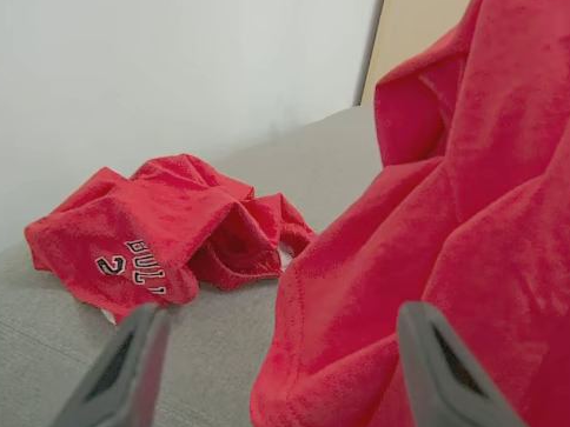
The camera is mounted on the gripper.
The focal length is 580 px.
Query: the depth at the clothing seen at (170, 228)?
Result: 40.9 centimetres
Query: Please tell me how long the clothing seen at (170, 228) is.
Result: 20.7 centimetres
